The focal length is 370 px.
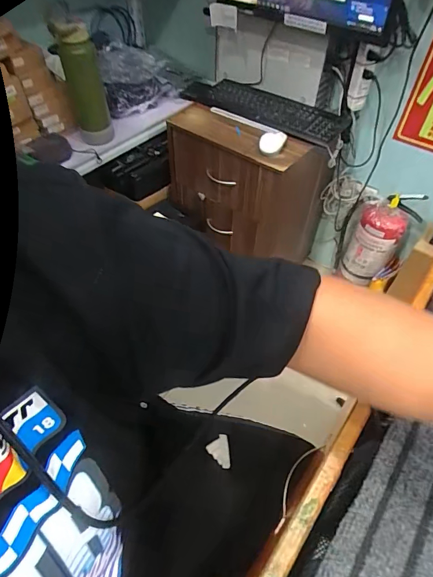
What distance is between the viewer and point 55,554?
0.25 metres

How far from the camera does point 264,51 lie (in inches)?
44.41

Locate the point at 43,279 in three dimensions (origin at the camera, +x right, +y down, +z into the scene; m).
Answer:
(-0.097, -0.005, 0.207)

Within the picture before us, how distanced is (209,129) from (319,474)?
3.245 ft

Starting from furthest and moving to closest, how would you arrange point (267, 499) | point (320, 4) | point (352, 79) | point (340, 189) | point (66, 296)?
point (340, 189) > point (352, 79) > point (320, 4) > point (267, 499) > point (66, 296)

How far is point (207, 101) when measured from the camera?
1.18m

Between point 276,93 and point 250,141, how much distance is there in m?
0.27

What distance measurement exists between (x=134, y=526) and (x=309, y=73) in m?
1.16

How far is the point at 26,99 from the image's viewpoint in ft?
3.15

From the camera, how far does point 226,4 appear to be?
3.440 ft

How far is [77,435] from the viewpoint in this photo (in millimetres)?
261

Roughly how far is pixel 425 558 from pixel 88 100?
3.871ft

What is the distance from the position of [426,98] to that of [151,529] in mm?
1185

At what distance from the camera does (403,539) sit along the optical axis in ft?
1.06

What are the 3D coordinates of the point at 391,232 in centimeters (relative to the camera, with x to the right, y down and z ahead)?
(56.6, -18.1, 120.3)

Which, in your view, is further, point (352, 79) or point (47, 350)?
point (352, 79)

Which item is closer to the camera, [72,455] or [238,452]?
[72,455]

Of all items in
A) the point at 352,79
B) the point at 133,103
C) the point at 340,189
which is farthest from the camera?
the point at 340,189

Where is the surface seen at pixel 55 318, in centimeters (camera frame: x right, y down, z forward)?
(-9.5, 1.8, 21.9)

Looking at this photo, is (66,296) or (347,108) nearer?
(66,296)

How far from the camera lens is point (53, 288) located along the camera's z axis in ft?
0.69

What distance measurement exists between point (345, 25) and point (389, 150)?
40.4 centimetres

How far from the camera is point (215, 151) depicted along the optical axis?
3.498ft
